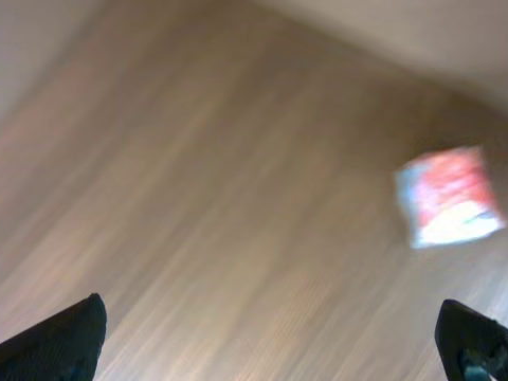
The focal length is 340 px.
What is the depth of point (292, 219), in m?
0.32
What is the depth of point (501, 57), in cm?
29.2
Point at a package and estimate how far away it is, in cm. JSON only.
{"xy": [447, 199], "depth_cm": 28.1}
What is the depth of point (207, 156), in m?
0.34
